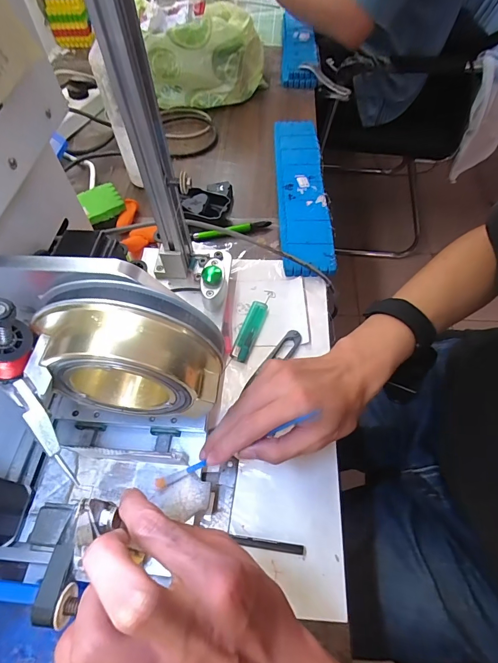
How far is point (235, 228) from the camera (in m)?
0.51
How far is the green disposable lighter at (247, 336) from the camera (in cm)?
42.2
